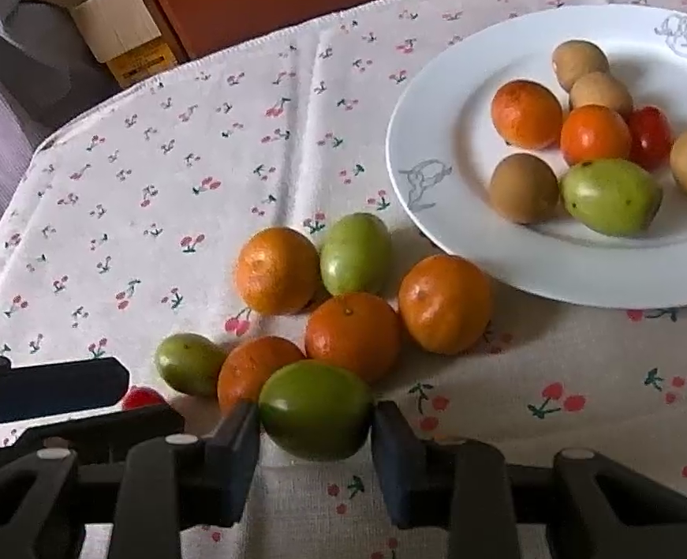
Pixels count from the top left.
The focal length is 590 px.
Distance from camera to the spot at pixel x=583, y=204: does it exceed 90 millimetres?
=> Yes.
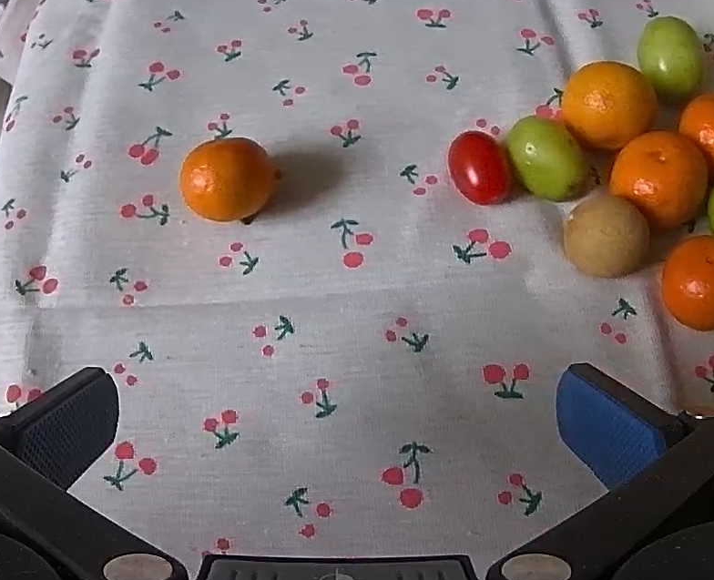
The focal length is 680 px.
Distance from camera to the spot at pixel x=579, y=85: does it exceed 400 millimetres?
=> No.
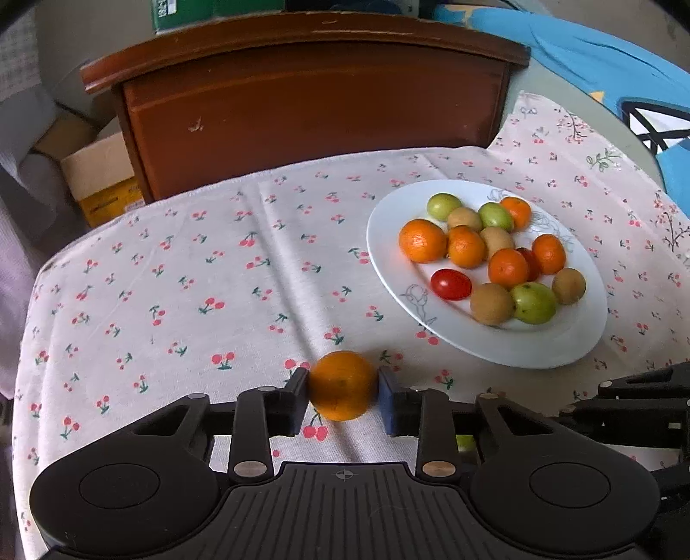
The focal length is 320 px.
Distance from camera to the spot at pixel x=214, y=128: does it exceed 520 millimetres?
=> No.
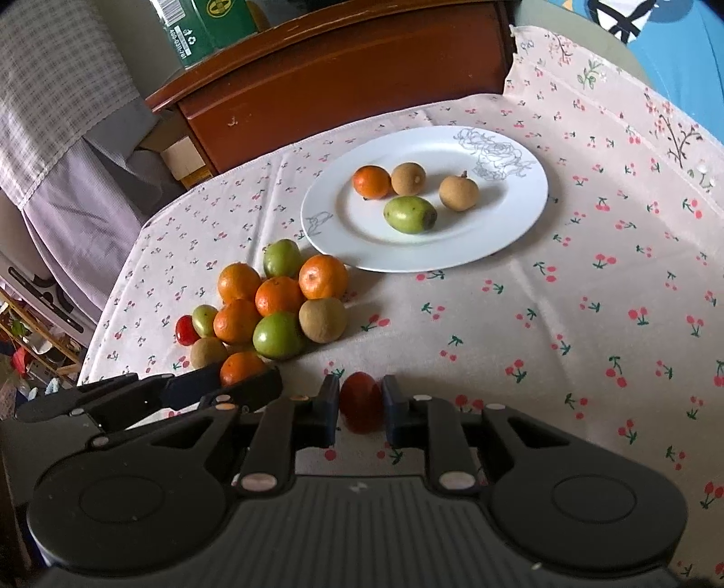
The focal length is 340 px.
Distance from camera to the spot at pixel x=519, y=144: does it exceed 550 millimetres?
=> No.
